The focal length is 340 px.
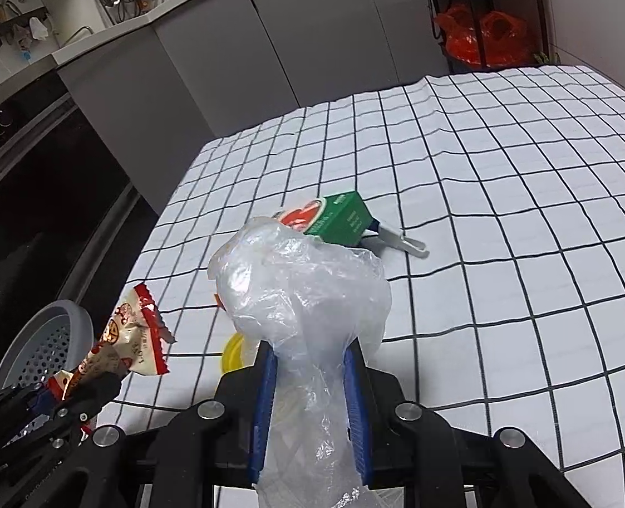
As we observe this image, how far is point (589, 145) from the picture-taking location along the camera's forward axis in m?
0.250

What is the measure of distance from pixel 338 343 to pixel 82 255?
2.250ft

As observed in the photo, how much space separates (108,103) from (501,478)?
3.194 ft

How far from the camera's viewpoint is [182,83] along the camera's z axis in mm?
1042

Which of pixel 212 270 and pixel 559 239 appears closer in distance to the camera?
pixel 212 270

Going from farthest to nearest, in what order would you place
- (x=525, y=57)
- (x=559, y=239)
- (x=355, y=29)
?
(x=355, y=29)
(x=525, y=57)
(x=559, y=239)

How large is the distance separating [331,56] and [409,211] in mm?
926

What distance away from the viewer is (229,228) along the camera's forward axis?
352 millimetres

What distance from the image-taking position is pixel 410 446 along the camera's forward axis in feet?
0.218

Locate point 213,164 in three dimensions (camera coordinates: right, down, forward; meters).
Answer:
(-0.147, -0.135, 0.488)

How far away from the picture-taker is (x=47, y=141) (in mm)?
530

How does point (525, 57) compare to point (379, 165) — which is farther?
point (525, 57)

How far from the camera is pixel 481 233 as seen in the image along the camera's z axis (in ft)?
0.757

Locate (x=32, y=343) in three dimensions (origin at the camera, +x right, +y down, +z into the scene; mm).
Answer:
(-418, 129, 370)

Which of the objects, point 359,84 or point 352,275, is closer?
point 352,275

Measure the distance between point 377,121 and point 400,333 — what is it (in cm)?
29.5

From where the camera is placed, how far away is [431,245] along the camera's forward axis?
23.9 cm

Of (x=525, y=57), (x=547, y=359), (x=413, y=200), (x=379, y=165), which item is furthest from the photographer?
(x=525, y=57)

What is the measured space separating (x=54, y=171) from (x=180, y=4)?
2.300ft

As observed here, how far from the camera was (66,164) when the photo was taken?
58.0 centimetres

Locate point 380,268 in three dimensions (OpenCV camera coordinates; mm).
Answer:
(27, 6, 135)

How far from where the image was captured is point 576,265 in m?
0.182
